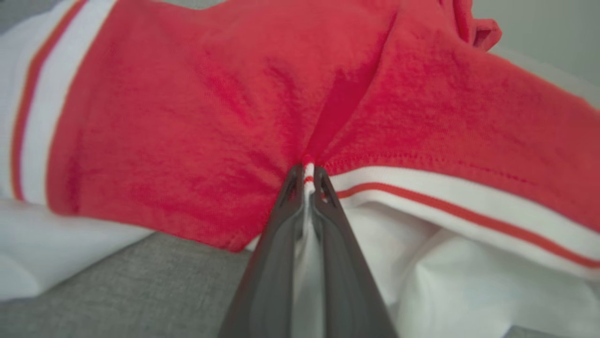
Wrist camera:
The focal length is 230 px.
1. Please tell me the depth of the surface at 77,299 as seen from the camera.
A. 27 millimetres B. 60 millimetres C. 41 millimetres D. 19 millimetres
B.
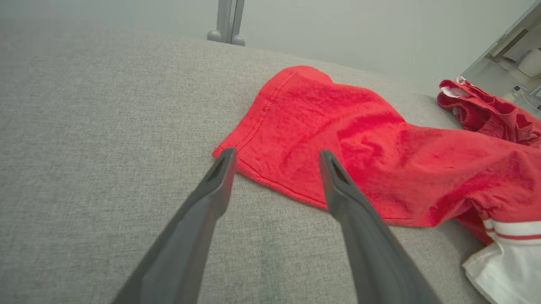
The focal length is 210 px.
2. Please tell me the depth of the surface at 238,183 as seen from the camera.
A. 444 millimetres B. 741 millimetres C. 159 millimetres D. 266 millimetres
C.
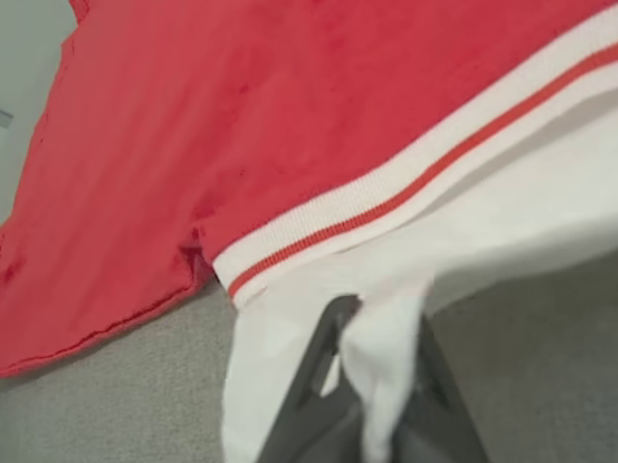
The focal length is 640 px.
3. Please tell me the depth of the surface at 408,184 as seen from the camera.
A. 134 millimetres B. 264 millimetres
A.
